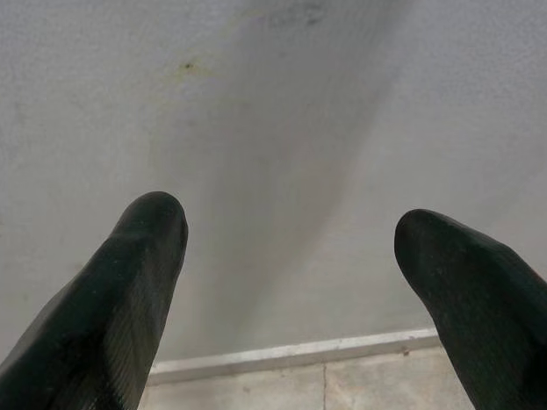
distance camera to pixel (333, 85):
249 millimetres.
nearer item, pixel (64, 156) vs pixel (450, 140):
Pixel (64, 156).
real distance pixel (64, 156) to pixel (333, 85):
202 millimetres.
distance camera to pixel (226, 153):
283 millimetres.
nearest to cam (pixel (245, 166)|pixel (33, 131)):
Pixel (33, 131).
pixel (450, 140) distance from pixel (226, 153):
190 millimetres.
pixel (405, 115) ↔ pixel (33, 131) distance:
269 millimetres.
pixel (405, 115) observed depth:
276 millimetres.
